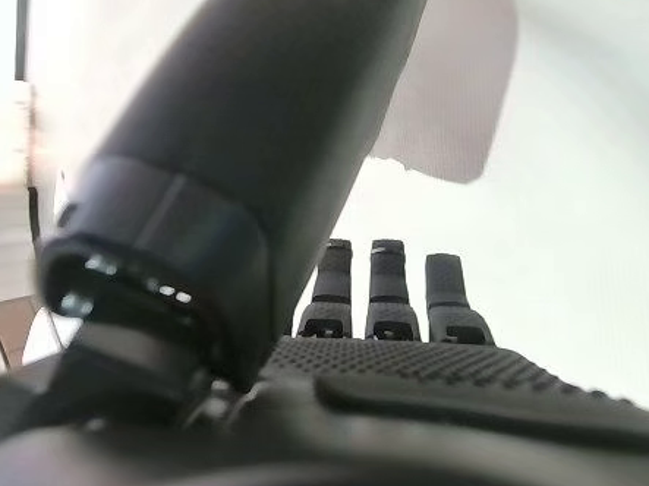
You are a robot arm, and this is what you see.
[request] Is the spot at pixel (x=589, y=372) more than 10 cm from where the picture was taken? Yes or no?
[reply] yes
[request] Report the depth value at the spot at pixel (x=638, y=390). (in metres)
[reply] 0.248 m
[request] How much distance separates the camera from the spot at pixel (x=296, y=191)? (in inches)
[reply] 2.2 in
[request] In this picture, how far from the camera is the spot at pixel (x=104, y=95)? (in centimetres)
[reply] 66.4 cm
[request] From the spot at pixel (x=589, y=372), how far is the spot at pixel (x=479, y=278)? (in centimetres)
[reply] 7.8 cm
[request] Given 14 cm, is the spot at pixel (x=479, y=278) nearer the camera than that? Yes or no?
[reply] no
